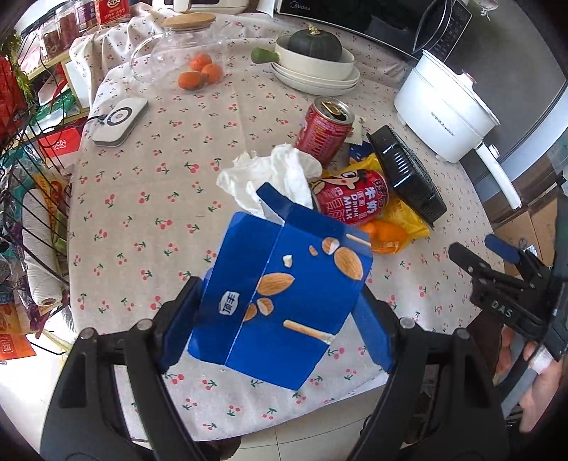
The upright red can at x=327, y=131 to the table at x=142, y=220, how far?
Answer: 20.8 cm
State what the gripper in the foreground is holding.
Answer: A blue box with pictures of nuts on it
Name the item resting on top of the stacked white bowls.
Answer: A dark green, pumpkin-like object
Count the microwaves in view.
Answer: One
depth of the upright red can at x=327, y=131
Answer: 20.1 cm
